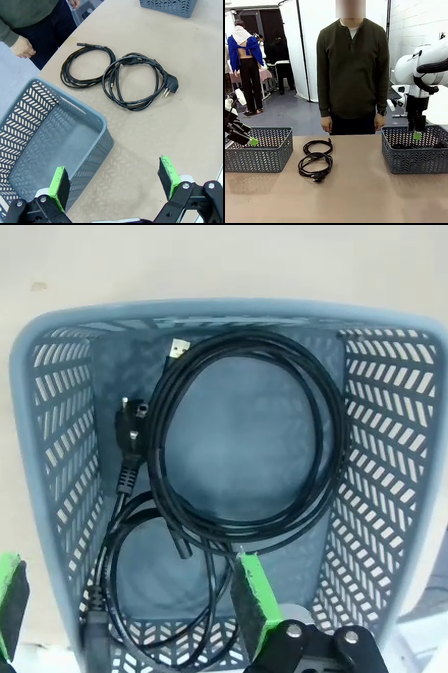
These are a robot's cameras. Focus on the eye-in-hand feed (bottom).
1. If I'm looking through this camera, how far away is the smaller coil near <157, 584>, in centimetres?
33.5
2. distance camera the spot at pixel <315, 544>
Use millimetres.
343
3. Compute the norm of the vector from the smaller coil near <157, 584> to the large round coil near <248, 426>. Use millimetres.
173
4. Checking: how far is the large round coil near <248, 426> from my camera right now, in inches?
11.6
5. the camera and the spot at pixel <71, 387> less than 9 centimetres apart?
No.
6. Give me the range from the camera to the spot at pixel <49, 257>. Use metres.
0.231
